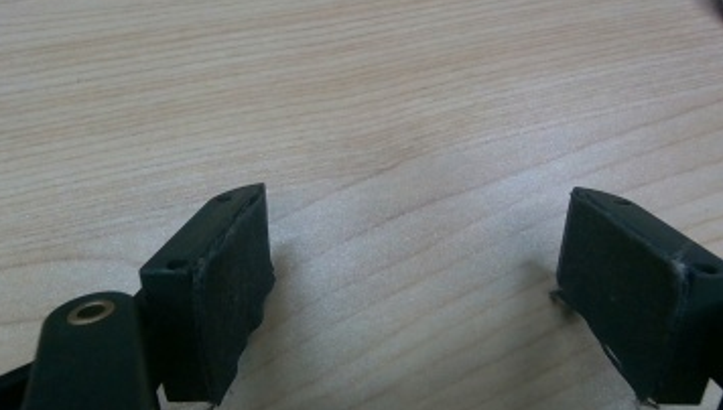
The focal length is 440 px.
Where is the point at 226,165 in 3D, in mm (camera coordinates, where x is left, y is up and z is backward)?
(36, 10, -117)

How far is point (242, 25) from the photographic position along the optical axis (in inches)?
5.56

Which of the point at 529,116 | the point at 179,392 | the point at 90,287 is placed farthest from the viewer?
the point at 529,116

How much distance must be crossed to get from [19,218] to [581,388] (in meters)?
0.137

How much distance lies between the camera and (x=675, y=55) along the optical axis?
5.22 inches

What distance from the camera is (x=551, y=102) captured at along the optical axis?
0.125m

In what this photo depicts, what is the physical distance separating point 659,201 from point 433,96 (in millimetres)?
66

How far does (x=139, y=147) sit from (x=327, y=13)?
0.072 meters

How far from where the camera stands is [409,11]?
5.63 inches

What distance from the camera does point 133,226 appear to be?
10.9 centimetres

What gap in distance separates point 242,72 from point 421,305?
86 millimetres

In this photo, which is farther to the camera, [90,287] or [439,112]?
[439,112]

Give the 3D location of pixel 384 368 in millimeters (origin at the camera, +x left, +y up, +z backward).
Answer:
(-5, -35, -93)

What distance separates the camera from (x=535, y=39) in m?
0.136

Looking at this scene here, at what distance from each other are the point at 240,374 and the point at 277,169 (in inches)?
2.00

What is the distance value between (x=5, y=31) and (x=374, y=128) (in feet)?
0.405

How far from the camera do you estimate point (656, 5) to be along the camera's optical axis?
0.143 m

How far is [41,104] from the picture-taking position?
0.418 ft

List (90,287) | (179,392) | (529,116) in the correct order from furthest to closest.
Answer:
(529,116)
(90,287)
(179,392)

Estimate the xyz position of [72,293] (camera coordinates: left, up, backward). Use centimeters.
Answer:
(6.6, -2.0, -10.2)

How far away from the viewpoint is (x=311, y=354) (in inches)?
3.73

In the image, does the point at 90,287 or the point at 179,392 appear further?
the point at 90,287
